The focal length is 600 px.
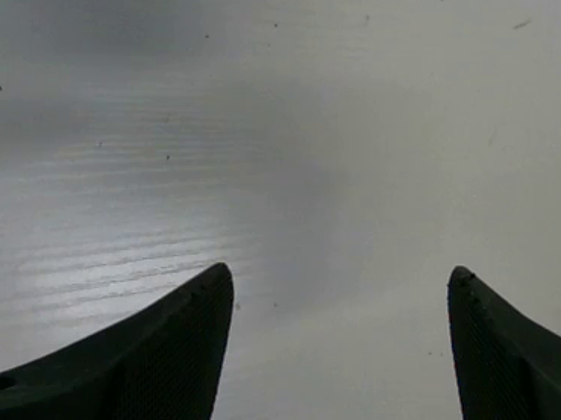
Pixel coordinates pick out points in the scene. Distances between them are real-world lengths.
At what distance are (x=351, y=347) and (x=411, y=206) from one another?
0.232 feet

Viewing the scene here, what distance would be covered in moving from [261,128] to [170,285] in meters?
0.063

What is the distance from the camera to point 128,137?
0.190 metres

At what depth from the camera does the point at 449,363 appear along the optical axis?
322 millimetres

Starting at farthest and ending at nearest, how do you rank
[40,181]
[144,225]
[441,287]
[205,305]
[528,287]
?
[528,287]
[441,287]
[144,225]
[40,181]
[205,305]

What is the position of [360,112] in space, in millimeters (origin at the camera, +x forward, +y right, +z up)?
(236, 32, 39)

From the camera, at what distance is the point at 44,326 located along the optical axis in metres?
0.195

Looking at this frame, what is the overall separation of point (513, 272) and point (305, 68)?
19.1 cm

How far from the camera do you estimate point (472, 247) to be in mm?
302

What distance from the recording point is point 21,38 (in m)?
0.168

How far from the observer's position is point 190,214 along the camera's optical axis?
210 mm

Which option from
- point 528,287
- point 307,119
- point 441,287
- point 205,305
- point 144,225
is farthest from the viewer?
point 528,287

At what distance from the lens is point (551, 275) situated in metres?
0.356

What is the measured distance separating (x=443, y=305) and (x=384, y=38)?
145mm

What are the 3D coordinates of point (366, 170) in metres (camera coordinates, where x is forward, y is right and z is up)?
(0.247, 0.036, 0.017)

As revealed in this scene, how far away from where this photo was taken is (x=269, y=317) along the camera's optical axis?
0.794 ft

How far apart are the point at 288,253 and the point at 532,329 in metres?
0.145

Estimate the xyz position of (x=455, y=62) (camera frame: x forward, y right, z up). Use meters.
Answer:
(0.257, 0.078, 0.066)

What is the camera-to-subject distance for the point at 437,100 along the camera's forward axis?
0.258 metres

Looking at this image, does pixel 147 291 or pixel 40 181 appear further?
pixel 147 291

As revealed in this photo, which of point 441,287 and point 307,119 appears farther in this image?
point 441,287

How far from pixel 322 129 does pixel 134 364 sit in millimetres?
152

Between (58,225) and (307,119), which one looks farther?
(307,119)
